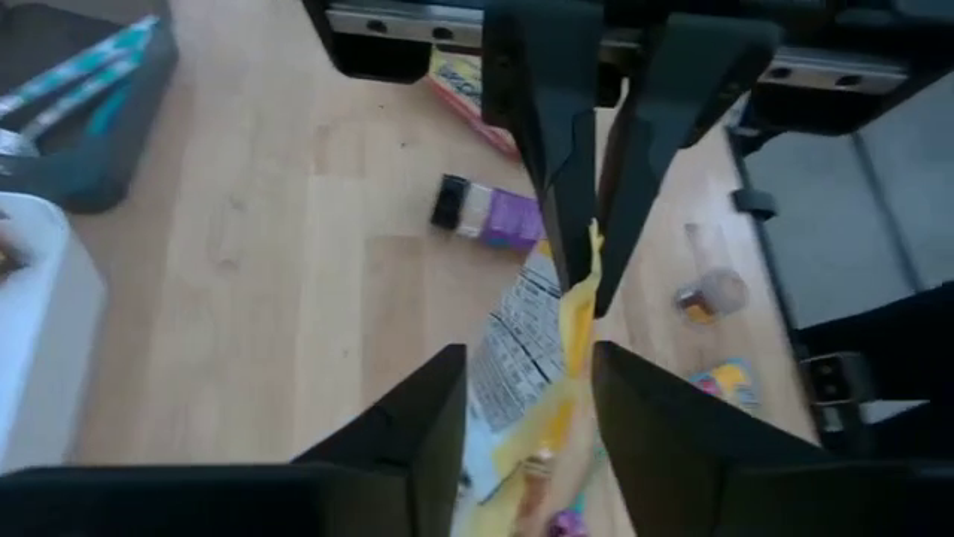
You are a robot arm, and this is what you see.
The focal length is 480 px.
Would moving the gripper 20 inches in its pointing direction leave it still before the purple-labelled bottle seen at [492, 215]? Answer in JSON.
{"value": false}
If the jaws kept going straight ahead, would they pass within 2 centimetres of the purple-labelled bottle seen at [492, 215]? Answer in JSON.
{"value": false}
